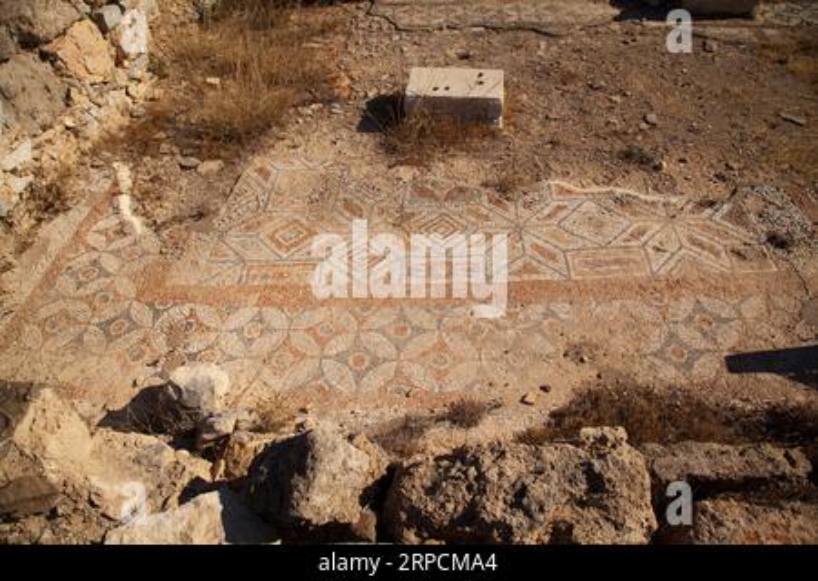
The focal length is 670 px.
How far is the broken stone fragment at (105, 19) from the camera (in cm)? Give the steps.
Opposite edges: (97, 25), (120, 8)
True span ≈ 22.1 cm
Span in pixels = √((120 - 97)² + (25 - 8)²) = 29 px
Distance from the camera = focal length · true span / span in pixels = 670 · 22.1 / 29 = 510.6 cm
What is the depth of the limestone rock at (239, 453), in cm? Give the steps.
Opposite edges: (213, 479), (274, 436)
True span ≈ 31.4 cm
Span in pixels = √((274 - 213)² + (479 - 436)²) = 75 px
Distance from the camera = focal length · true span / span in pixels = 670 · 31.4 / 75 = 280.5 cm
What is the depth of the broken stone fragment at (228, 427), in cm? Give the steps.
Opposite edges: (195, 441), (254, 413)
True span ≈ 30.8 cm
Span in pixels = √((254 - 195)² + (441 - 413)²) = 65 px
Distance from the camera = focal length · true span / span in pixels = 670 · 30.8 / 65 = 317.5 cm
